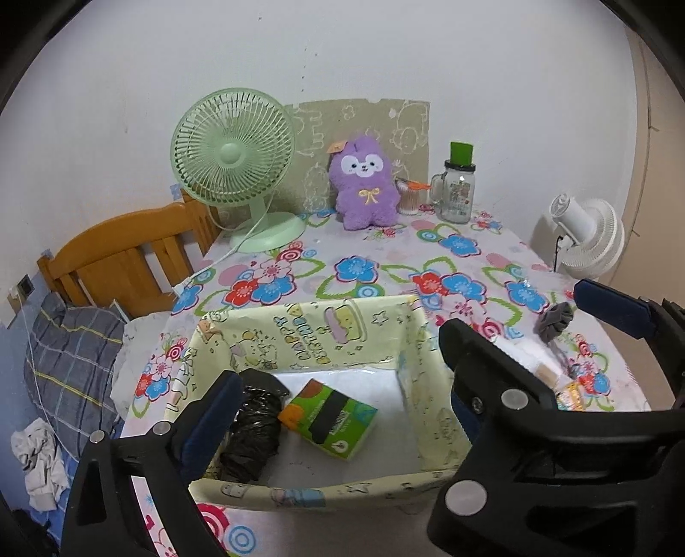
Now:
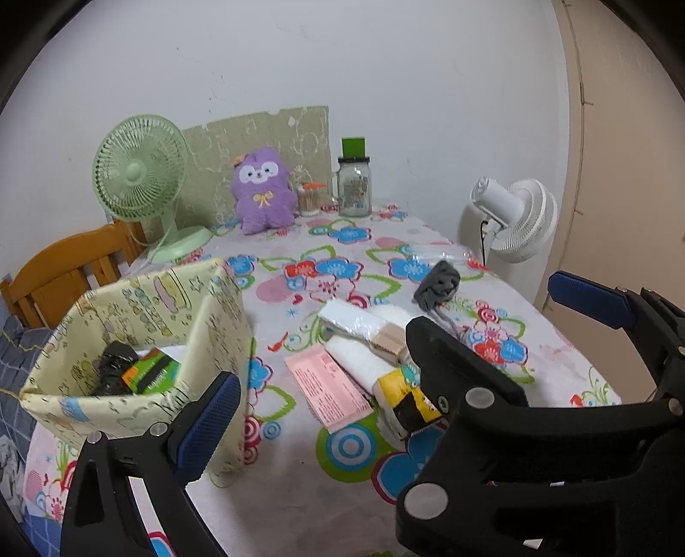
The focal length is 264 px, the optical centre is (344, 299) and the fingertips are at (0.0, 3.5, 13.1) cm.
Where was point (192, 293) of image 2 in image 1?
[372, 326]
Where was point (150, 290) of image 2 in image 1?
[316, 320]
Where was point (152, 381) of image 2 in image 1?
[334, 426]
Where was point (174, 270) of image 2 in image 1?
[356, 302]
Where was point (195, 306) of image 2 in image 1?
[371, 338]
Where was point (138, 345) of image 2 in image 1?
[278, 370]
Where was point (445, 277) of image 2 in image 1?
[566, 317]
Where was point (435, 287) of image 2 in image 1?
[557, 325]
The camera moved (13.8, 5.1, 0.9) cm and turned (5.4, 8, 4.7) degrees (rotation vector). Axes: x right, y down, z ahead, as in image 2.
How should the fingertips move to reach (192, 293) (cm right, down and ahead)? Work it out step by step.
Same point in image 1: (372, 326)
Lens distortion: too large to triangulate
Depth ≈ 21.9 cm
Right of the camera ≈ -14.3 cm
Down from the camera ≈ -0.5 cm
From the fingertips = (right, down, depth) − fingertips = (-14.3, -0.5, 21.9) − (0.0, 3.5, 13.1) = (-14.3, -4.0, 8.8) cm
Would the fingertips close on that exact spot? no
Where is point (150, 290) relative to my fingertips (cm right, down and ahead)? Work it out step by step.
Same point in image 1: (316, 320)
Lens distortion: too large to triangulate
Depth ≈ 20.7 cm
Right of the camera ≈ -19.1 cm
Down from the camera ≈ -0.9 cm
From the fingertips = (right, down, depth) − fingertips = (-19.1, -0.9, 20.7) − (0.0, 3.5, 13.1) = (-19.1, -4.4, 7.6) cm
Would the fingertips close on that exact spot? no
